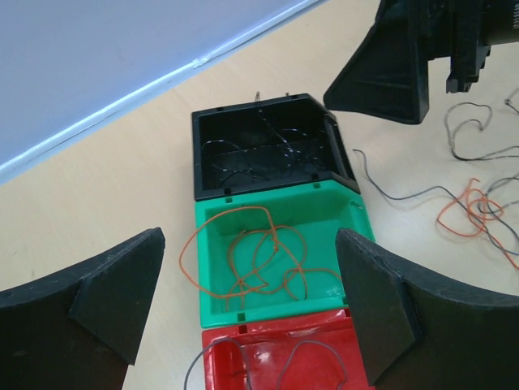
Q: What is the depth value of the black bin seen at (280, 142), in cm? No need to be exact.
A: 42 cm
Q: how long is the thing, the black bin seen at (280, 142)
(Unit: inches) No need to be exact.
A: 7 in
